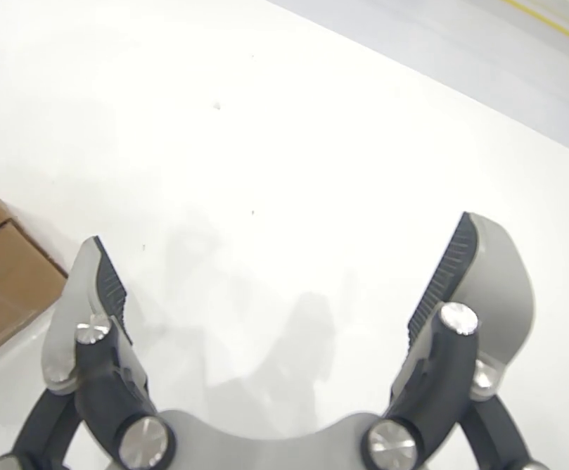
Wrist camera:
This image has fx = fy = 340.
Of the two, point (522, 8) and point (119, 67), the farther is point (522, 8).
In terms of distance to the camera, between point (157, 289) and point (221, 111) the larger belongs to point (221, 111).
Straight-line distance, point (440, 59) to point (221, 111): 182.8 centimeters.
